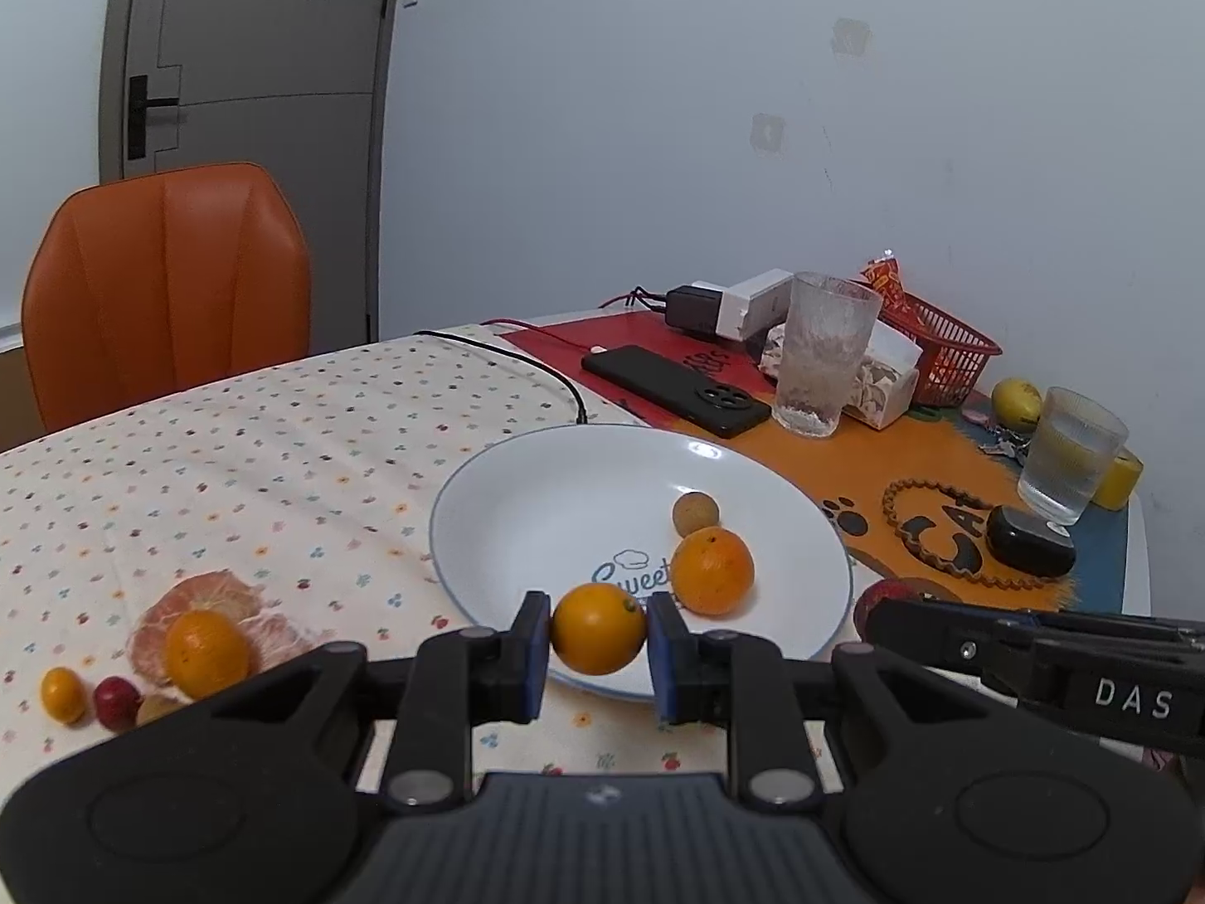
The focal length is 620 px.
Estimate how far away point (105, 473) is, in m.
0.320
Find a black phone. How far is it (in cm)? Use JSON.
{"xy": [677, 399], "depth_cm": 49.7}
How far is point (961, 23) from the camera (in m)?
0.535
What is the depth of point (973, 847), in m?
0.043
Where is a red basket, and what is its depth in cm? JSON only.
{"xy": [946, 358], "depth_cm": 55.8}
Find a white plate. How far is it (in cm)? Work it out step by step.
Location: (544, 520)
Opposite edges: (432, 514), (846, 554)
Apparent span = sqrt((846 - 432)^2 + (554 - 514)^2) = 416 px
Actual span ≈ 20.4 cm
Distance = focal length * actual span / apparent span = 620 * 20.4 / 416 = 30.4 cm
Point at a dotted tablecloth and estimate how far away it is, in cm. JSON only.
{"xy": [236, 453], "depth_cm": 36.8}
